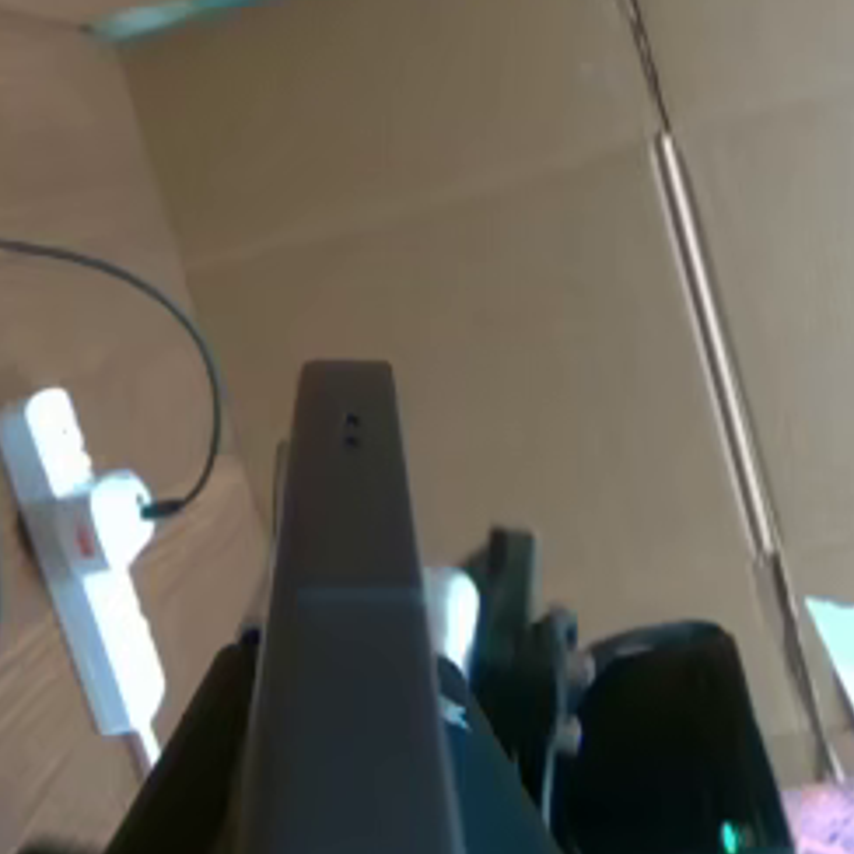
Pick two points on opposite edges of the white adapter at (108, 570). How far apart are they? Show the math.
Physical size ≈ 20.3 cm
Opposite edges: (45, 394), (156, 704)
Size in pixels = sqrt((156 - 45)^2 + (704 - 394)^2) = 329 px
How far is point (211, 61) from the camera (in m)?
1.003
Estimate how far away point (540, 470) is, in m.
1.011
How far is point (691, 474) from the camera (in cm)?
99.2
